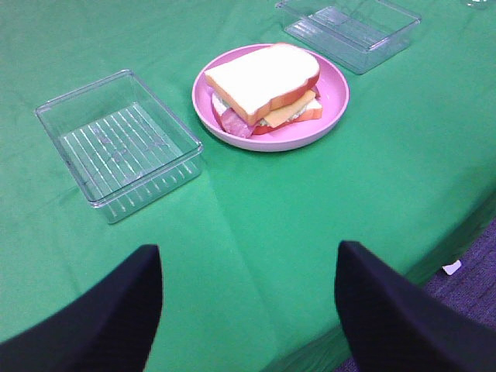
Prompt: Measure the sideways offset of the bread at (264, 80) from the jaws. Report lengths in centimetres.
Response: 2.9 cm to the right

Prompt: Measure the sideways offset of the plate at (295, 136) from the jaws. Report lengths in centimetres.
Response: 6.9 cm to the right

Prompt: To aim straight at the bread at (264, 80), how far up or down in the tool frame should the gripper travel in centimetres?
Response: 0.4 cm up

